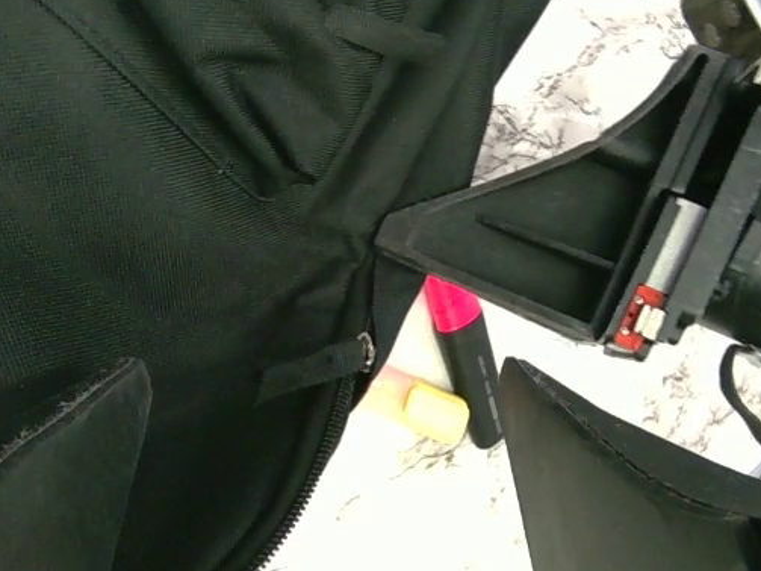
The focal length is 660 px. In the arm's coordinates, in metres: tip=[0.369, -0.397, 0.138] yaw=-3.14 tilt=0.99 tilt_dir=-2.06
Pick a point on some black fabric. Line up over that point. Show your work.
Black fabric: at (68, 152)
Going straight down, the gripper lands at: (215, 345)
Offset right in the image ≈ -0.042 m
Offset up in the image ≈ 0.053 m
Image right, in the arm's axes = (cos(yaw), sin(yaw)) = (cos(-3.14), sin(-3.14)) = (-1.000, -0.002)
Image up, in the arm's axes = (-sin(yaw), cos(yaw)) = (0.002, -1.000)
Move = offset right × image right + offset up × image up = -0.042 × (-1.000, -0.002) + 0.053 × (0.002, -1.000) = (0.042, -0.053) m
Goal = tip + move = (0.369, -0.397) + (0.042, -0.053) = (0.411, -0.450) m
Distance to move = √(0.042² + (-0.053)²) = 0.068 m
Lined up already (within 0.02 m)? 0.068 ≥ 0.02, so no
